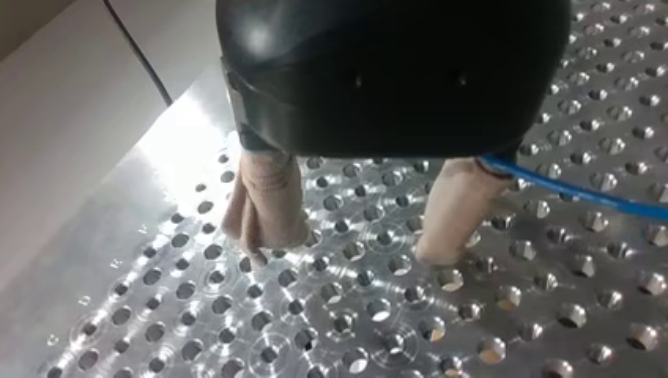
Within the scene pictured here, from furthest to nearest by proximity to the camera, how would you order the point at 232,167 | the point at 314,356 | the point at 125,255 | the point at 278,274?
the point at 232,167 → the point at 125,255 → the point at 278,274 → the point at 314,356

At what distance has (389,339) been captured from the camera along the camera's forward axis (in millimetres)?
166

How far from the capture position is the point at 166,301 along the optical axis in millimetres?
199

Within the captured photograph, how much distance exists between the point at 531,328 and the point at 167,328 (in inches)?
5.33

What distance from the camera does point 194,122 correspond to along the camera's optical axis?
274mm

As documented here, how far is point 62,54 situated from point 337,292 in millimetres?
2144

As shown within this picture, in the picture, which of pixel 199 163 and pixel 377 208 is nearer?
pixel 377 208

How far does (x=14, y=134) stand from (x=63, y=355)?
174.8 centimetres

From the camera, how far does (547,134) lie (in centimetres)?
20.6

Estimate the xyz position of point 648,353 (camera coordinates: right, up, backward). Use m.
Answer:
(0.093, -0.045, -0.144)

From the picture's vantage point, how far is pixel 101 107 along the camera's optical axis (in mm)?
1588

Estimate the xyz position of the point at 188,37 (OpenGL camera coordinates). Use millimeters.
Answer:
(-510, 564, -1622)

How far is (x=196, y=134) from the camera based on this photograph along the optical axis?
266 mm

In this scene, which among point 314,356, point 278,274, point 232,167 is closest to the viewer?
point 314,356

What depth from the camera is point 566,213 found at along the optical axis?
181 millimetres

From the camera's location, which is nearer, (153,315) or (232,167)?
(153,315)

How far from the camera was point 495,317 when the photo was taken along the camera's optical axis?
0.162 metres

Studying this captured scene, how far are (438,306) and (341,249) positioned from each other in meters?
0.046

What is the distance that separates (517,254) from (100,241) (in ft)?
0.617

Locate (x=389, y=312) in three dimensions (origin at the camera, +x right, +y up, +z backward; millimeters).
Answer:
(18, -39, -173)

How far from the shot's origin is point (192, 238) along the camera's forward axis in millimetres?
218

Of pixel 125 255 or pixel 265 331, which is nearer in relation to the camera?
pixel 265 331

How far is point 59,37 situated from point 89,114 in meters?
0.703
